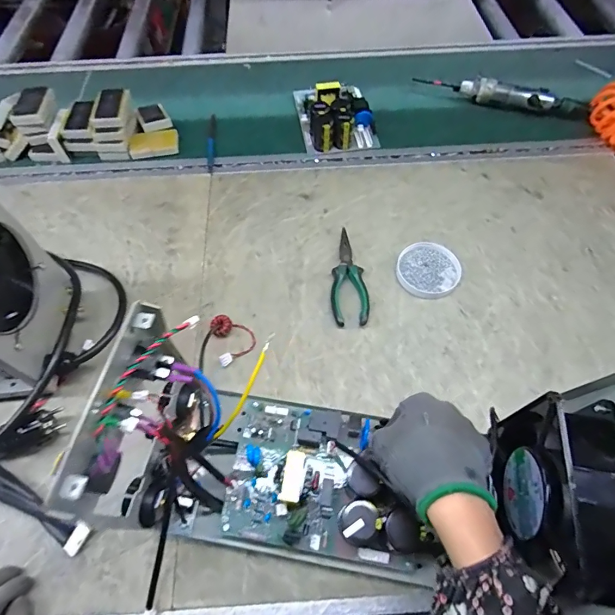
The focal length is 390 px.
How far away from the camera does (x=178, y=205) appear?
25.34 inches

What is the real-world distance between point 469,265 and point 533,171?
0.233 metres

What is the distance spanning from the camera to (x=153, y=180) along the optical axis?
0.669m

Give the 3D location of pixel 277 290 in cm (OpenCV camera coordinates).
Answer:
(-4.2, -2.4, 55.8)

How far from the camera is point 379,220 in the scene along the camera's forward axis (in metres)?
0.619

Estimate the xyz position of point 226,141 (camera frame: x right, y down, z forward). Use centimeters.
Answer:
(-14.7, -30.3, 71.3)

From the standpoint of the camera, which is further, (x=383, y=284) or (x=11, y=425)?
(x=383, y=284)

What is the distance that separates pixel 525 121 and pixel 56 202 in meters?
0.830

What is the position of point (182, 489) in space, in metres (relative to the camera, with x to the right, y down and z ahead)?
(-0.131, 0.189, 0.408)

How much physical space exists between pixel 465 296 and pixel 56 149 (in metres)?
0.715

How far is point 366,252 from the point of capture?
58.8 centimetres

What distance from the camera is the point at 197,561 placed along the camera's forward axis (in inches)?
15.64

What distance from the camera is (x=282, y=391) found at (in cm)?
48.5

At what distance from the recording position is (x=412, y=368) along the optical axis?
0.498 m

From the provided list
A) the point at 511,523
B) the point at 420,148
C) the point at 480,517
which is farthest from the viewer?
the point at 420,148

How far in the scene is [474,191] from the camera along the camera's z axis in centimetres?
63.5

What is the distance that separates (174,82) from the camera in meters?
0.806

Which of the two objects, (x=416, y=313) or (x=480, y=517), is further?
(x=416, y=313)

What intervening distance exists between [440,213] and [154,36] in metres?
1.468

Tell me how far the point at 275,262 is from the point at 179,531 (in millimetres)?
359

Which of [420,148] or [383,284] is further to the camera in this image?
[420,148]

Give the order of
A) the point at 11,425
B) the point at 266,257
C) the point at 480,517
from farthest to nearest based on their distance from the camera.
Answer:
1. the point at 266,257
2. the point at 11,425
3. the point at 480,517

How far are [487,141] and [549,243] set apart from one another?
238 mm
